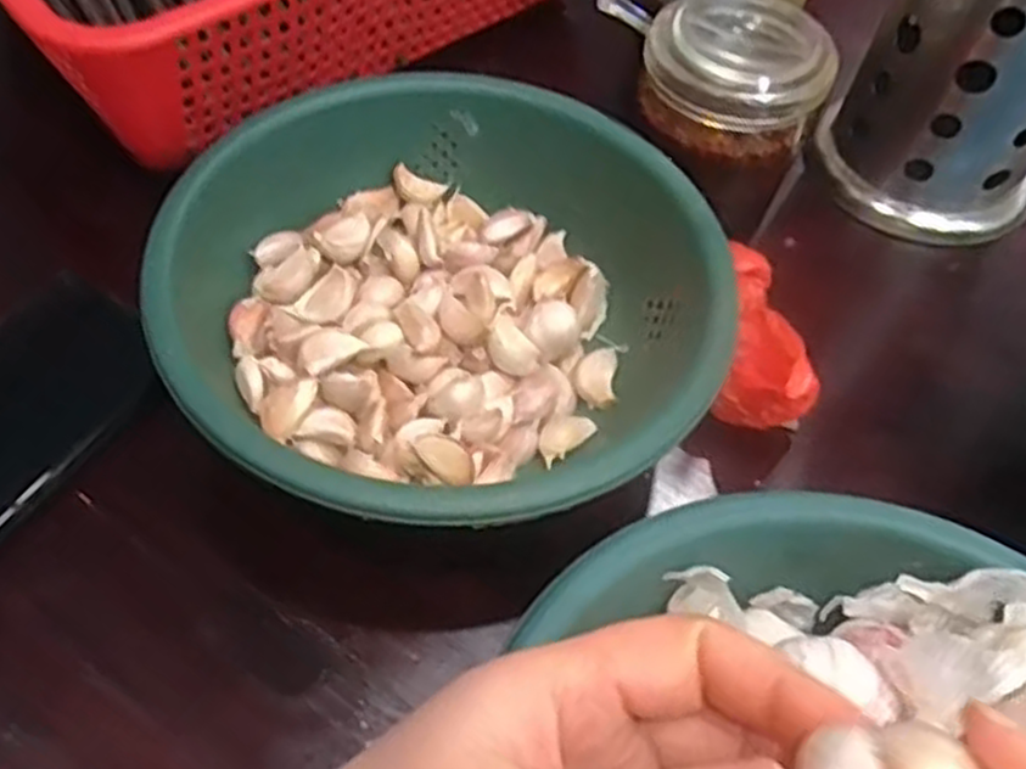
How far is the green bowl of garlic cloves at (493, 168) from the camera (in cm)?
39.3
